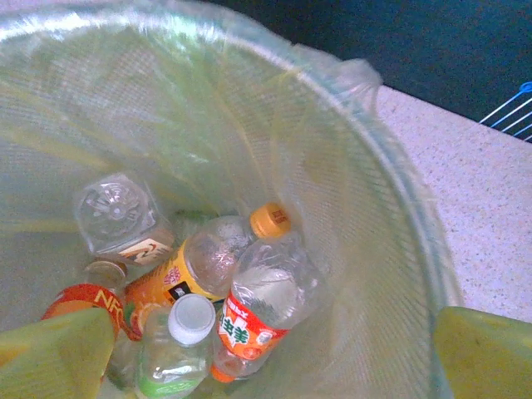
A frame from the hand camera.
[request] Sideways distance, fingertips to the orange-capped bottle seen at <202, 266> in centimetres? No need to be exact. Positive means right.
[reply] -5
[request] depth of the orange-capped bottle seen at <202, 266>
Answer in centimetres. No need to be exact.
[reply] 26
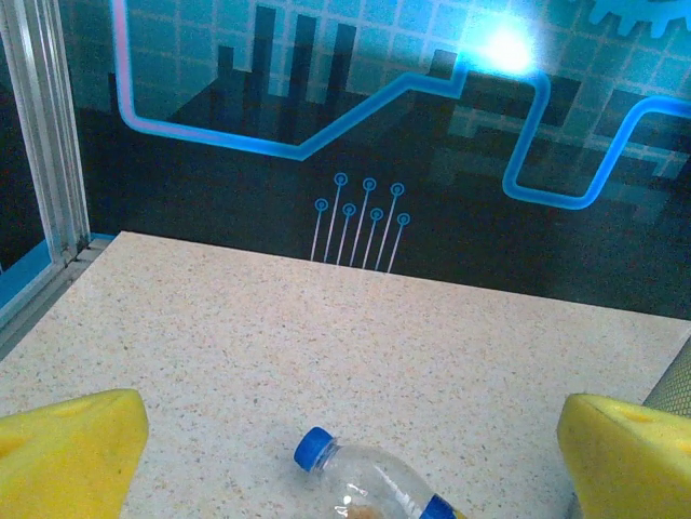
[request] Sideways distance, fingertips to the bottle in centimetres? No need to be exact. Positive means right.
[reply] +1
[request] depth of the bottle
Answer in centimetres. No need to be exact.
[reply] 28
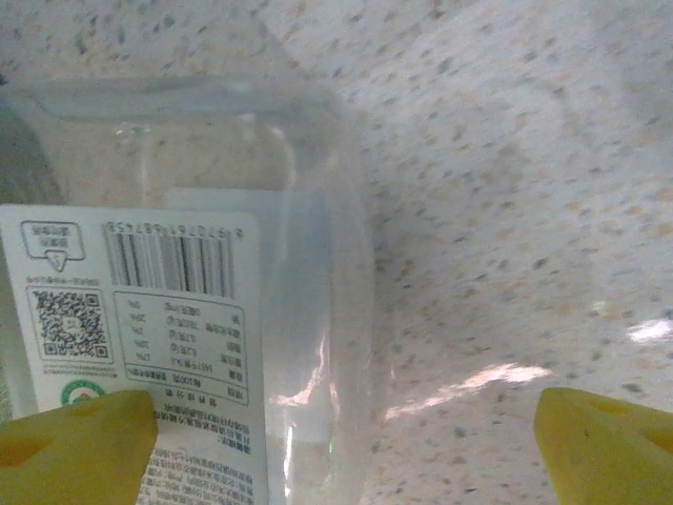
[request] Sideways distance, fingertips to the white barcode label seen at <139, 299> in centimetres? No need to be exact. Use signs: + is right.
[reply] -4
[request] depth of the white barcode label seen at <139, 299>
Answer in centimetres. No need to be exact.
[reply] 9
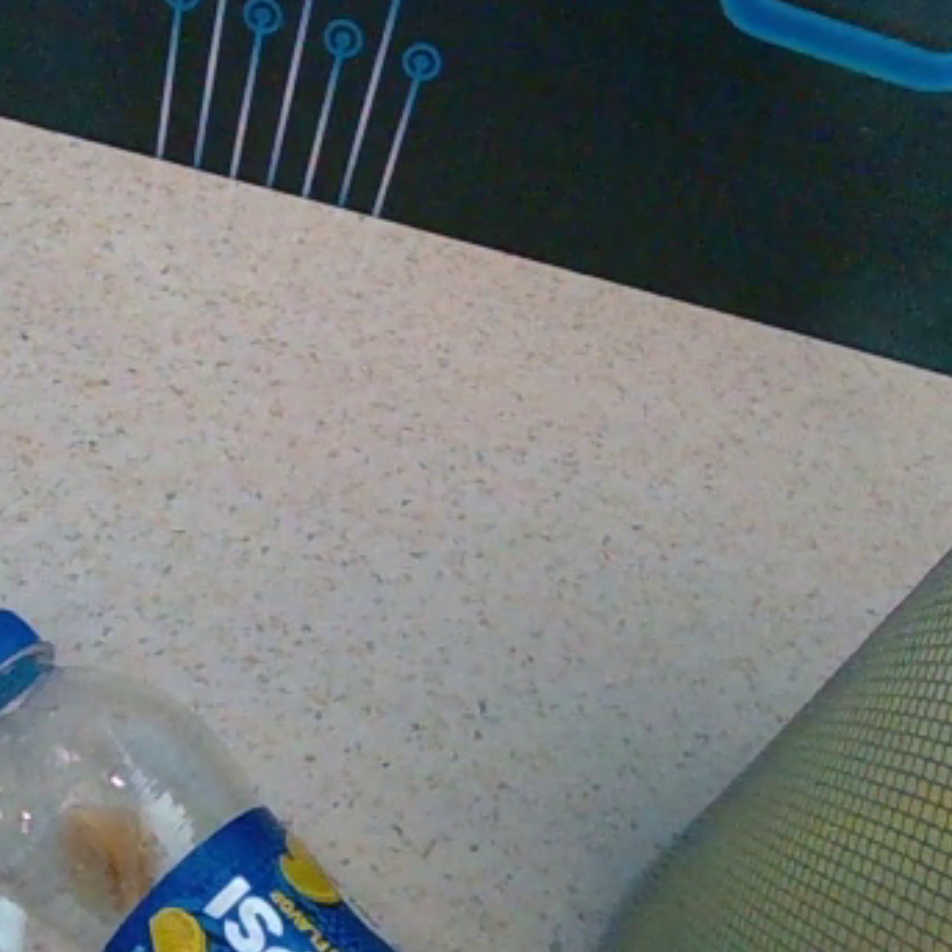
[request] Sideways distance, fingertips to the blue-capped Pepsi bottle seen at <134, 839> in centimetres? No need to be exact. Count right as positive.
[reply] -7
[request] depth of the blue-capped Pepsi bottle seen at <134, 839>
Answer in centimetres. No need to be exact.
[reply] 27
